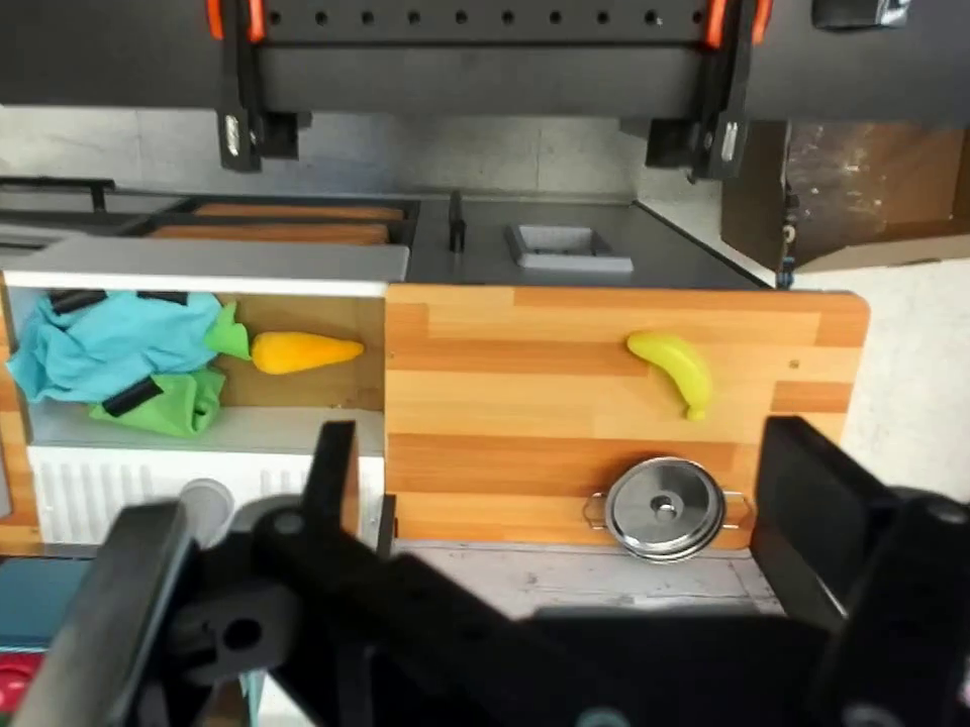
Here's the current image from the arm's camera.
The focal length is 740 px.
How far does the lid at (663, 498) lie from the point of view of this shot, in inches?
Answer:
26.0
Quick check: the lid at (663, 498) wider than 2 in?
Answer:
yes
